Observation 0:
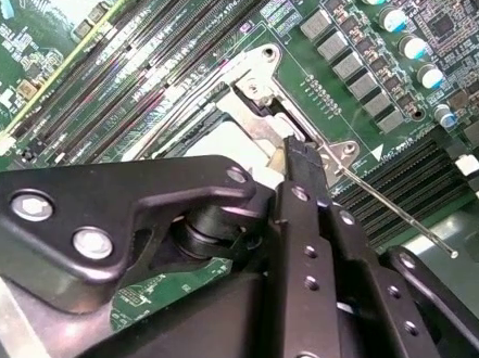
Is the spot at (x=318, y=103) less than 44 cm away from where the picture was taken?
Yes.
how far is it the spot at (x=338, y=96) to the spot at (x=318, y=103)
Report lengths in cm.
Around 0.9 cm.
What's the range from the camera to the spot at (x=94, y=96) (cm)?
Around 18.4 cm.
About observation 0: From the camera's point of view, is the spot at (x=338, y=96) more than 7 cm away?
Yes.
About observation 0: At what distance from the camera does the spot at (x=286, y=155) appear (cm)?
Around 15.2 cm.
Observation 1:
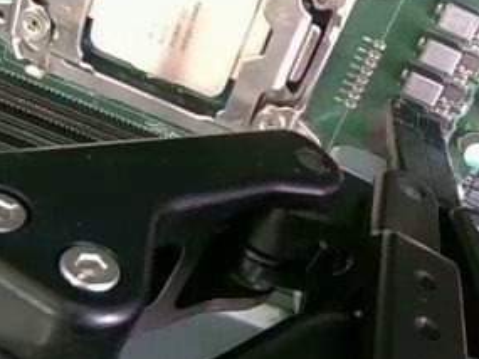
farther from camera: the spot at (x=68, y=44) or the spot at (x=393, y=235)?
The spot at (x=68, y=44).
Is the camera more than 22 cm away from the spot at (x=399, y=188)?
No.
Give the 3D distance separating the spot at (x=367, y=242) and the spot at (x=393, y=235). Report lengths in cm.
Around 0.6 cm.
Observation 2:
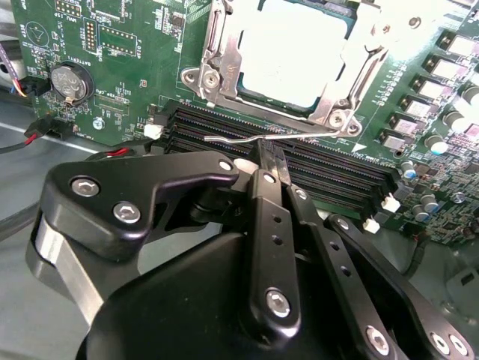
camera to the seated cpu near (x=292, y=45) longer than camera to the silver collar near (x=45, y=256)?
Yes.
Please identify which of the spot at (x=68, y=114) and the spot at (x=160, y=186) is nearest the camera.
The spot at (x=160, y=186).
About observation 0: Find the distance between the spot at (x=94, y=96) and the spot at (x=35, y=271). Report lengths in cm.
Around 13.0 cm.
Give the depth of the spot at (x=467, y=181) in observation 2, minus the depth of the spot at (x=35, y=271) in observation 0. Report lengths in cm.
10.7 cm.
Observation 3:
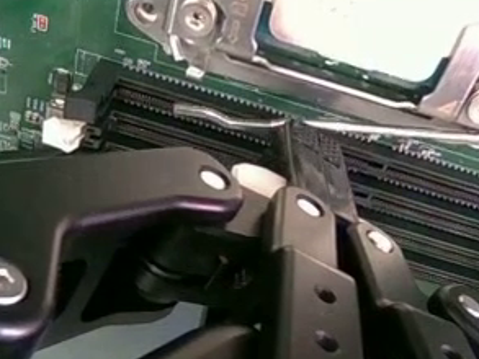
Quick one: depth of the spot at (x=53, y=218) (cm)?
Around 8.7 cm.
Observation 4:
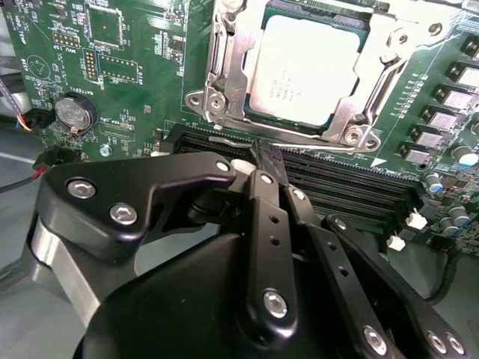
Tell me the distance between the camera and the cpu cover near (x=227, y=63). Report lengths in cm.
Around 13.2 cm.
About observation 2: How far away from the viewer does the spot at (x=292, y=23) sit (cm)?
Around 13.0 cm.
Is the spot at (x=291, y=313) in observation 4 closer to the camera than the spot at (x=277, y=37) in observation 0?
Yes.
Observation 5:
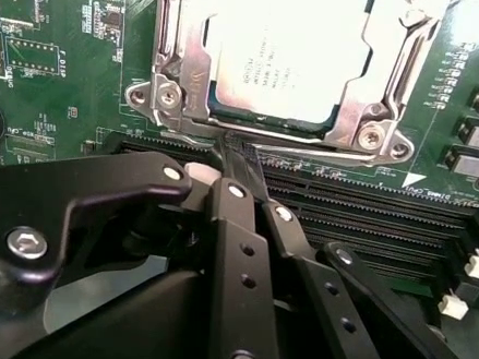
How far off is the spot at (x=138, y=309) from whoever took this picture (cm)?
Around 7.4 cm.
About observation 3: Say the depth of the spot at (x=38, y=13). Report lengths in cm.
Around 15.8 cm.
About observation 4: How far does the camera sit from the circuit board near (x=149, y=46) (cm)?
Around 13.9 cm.
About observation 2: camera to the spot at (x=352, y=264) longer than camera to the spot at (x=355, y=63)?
No.
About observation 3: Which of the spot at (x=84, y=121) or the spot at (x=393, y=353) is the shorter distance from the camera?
The spot at (x=393, y=353).
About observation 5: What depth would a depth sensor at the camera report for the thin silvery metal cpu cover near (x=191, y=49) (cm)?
Around 13.7 cm.
